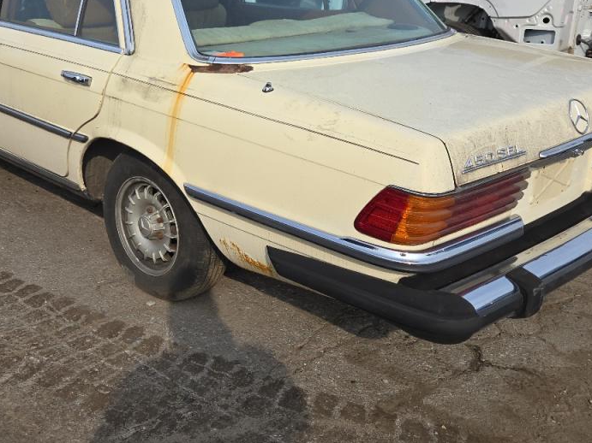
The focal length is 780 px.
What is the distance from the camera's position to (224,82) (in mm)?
3037

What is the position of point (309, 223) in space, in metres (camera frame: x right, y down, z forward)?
(0.05, 0.01, 2.81)

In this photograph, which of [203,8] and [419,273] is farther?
[203,8]

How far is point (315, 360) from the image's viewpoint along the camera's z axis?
3334 mm

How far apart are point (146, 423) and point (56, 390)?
417 mm

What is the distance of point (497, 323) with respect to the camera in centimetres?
381

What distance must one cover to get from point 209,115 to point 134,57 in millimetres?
592

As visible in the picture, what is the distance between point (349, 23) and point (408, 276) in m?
1.64

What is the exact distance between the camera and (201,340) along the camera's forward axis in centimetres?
341

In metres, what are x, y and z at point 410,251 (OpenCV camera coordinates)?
(0.38, 0.10, 2.65)

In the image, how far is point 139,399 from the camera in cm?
297

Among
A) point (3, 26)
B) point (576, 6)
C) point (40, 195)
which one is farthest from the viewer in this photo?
point (576, 6)

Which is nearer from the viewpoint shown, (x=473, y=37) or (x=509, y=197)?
(x=509, y=197)

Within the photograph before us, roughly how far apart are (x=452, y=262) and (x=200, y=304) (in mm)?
1414

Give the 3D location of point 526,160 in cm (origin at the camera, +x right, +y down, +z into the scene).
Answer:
(83, -22, 290)

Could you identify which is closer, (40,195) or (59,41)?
(59,41)

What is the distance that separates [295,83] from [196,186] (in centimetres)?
58

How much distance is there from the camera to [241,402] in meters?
3.02

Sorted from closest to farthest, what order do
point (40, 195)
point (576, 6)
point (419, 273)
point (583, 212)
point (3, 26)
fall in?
point (419, 273) → point (583, 212) → point (3, 26) → point (40, 195) → point (576, 6)

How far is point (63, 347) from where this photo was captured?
10.7ft

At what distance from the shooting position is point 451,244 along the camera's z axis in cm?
275

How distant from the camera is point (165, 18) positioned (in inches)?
130

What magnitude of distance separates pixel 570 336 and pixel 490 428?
0.89m
